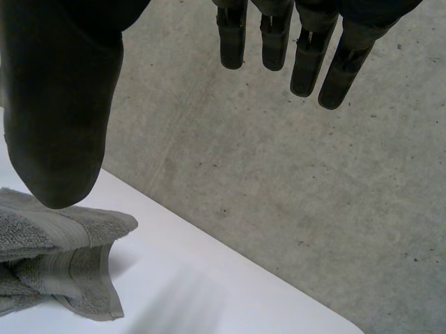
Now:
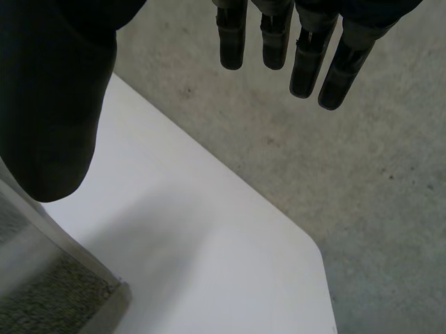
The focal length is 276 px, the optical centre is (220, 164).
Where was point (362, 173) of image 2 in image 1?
[388, 260]
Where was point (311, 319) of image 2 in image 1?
out of view
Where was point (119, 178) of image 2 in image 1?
[191, 308]
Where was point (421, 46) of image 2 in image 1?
[404, 153]
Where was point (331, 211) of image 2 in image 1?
[370, 298]
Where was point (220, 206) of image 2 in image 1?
[272, 314]
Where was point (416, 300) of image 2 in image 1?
out of view
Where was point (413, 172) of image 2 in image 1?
[434, 252]
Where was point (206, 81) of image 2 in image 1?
[238, 201]
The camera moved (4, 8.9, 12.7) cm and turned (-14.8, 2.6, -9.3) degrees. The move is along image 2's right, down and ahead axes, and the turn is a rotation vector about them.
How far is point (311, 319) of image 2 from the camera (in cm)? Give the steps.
In image 1: out of view, so can't triangulate
Estimated depth: about 39.6 cm
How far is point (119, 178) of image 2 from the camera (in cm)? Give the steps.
In image 1: (191, 308)
Lens distortion: small
With the camera's turn undone = (191, 308) rotated by (14.8, -2.6, 9.3) degrees = (166, 221)
Shift in x = 166 - 119 = 47 px
Pixels from centre = 166 - 220 = -54 px
Depth = (focal length * move right - pixels from centre * move ahead) / shift = (276 * 4 - (-54) * 12.7) / 47 = (1104 - (-685.8)) / 47 = 1789.8 / 47 = 38.1 cm
